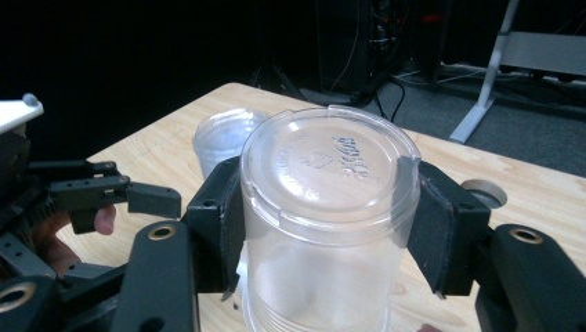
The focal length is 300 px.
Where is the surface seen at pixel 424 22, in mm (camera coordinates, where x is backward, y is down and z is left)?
(-1702, -814, -755)

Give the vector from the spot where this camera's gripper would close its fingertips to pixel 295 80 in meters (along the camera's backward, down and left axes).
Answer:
(-1.634, -0.498, -0.006)

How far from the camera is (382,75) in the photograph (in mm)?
1784

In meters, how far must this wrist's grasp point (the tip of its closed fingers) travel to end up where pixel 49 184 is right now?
0.201

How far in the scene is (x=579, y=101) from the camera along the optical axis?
1501mm

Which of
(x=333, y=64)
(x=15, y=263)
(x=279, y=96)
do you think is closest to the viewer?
(x=15, y=263)

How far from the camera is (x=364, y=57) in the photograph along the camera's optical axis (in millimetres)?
1521

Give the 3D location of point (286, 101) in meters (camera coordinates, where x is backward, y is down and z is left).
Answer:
(-0.596, -0.126, 0.011)

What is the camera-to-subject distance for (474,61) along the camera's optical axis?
1.890 m

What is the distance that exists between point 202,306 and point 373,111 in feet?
5.106

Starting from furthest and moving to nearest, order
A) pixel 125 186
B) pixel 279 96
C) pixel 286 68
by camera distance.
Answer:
pixel 286 68
pixel 279 96
pixel 125 186

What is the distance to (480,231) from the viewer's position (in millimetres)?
71

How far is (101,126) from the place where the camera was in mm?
953

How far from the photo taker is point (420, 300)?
26.8cm

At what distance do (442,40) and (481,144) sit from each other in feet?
1.700

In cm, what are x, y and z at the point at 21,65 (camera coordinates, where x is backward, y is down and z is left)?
(-74.7, -25.0, 67.8)

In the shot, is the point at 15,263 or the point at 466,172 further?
the point at 466,172

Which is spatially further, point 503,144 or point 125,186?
point 503,144

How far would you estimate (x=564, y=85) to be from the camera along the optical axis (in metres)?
1.631

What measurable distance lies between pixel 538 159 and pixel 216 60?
1418 millimetres

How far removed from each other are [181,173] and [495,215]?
1.355 feet

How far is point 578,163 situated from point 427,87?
840mm

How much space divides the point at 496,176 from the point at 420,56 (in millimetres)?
1712

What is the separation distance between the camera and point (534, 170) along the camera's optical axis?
1.224 ft

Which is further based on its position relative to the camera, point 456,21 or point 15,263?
point 456,21

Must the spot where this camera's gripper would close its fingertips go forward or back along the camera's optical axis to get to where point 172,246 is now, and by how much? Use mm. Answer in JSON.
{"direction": "back", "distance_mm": 49}

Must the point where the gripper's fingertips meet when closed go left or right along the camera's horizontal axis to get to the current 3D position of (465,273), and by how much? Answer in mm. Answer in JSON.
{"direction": "right", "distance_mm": 34}
